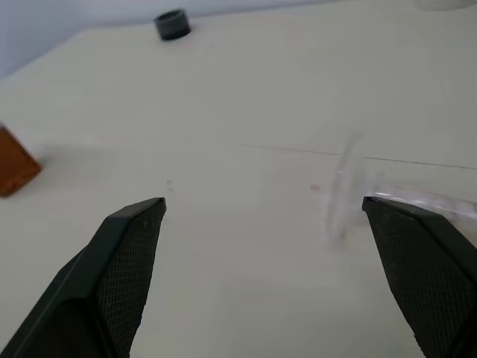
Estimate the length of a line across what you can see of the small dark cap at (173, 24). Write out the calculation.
Real size: about 5.7 cm
Endpoints: (157, 30), (187, 20)
Apparent size = sqrt((187 - 157)^2 + (30 - 20)^2) = 32 px
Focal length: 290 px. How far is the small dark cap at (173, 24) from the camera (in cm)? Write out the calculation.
Distance from the camera = focal length * real size / apparent size = 290 * 5.7 / 32 = 51.7 cm
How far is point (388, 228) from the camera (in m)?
0.086
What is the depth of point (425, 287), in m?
0.069
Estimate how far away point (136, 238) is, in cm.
7.4
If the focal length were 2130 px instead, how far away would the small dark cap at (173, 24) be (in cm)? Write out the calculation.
Distance from the camera = focal length * real size / apparent size = 2130 * 5.7 / 32 = 379.4 cm
